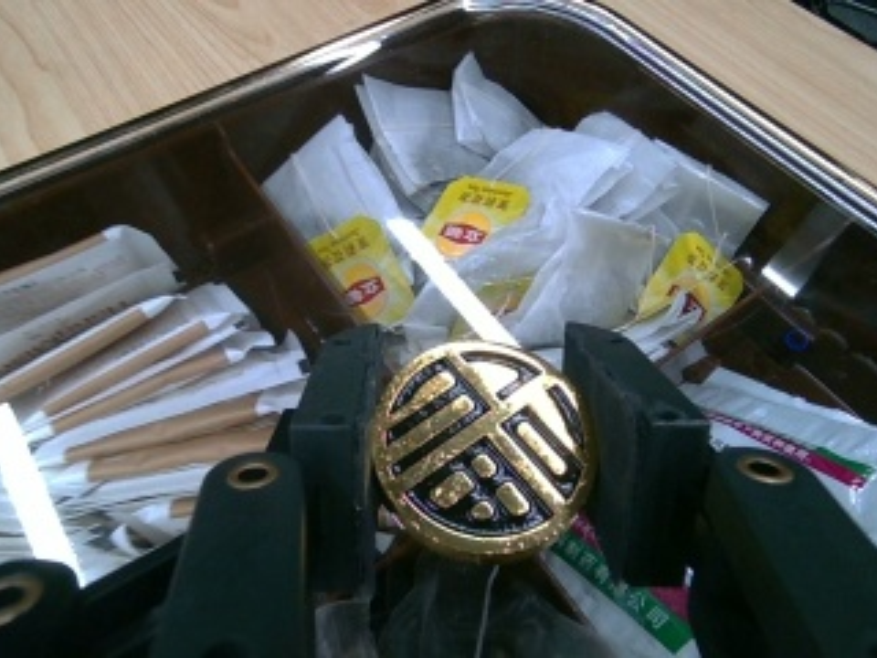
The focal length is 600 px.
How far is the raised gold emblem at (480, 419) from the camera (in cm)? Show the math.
True size: about 3.1 cm
Edges: (480, 341), (480, 557)
Apparent size = 557 - 341 = 216 px
Distance from the camera = focal length * true size / apparent size = 600 * 3.1 / 216 = 8.6 cm
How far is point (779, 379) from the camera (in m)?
0.186
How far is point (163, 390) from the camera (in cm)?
14.7
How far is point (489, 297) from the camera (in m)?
0.151
